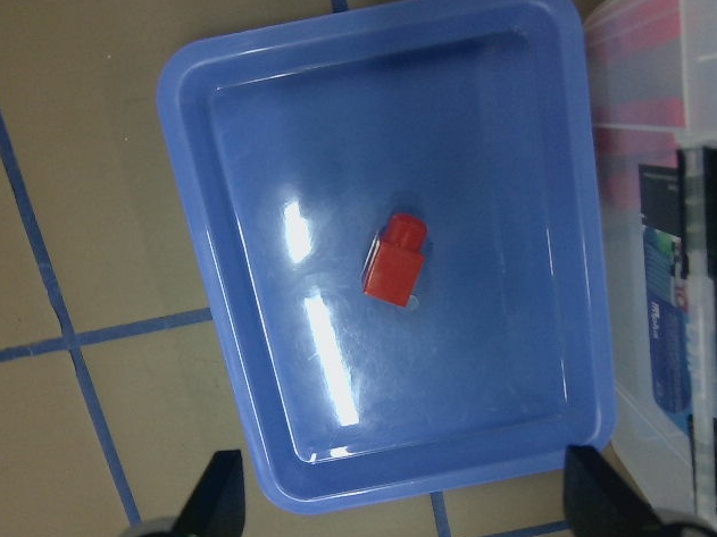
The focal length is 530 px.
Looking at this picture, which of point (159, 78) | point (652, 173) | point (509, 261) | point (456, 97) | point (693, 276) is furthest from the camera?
point (509, 261)

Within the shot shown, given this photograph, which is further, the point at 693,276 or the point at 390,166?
the point at 390,166

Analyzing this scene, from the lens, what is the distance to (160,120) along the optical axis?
322 millimetres

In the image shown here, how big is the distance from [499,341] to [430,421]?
0.082 m

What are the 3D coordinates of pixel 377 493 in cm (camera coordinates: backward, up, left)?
(-38.5, -16.5, -1.4)

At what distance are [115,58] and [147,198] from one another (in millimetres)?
90

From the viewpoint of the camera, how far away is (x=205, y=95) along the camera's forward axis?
0.337 meters

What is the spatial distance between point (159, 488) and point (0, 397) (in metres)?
0.136

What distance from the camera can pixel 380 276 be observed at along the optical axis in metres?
0.342

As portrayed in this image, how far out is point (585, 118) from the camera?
12.65 inches

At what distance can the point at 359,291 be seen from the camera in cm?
37.7

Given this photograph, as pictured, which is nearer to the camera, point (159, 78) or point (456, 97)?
point (159, 78)

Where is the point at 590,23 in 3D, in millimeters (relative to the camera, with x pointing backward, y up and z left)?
(-321, 150, -141)

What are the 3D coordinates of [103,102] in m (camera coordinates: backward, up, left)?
(-0.344, 0.108, 0.166)

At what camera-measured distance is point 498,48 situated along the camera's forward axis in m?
0.341

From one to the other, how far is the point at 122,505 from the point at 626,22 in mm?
473

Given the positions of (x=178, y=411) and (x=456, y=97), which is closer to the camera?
(x=456, y=97)

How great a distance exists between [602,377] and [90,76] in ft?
1.291

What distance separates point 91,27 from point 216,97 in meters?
0.088

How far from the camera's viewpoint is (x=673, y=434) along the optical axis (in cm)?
27.6

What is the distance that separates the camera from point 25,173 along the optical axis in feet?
1.157

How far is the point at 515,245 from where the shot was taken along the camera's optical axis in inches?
14.63

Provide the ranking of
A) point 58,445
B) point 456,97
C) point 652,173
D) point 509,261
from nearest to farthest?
point 652,173, point 456,97, point 509,261, point 58,445
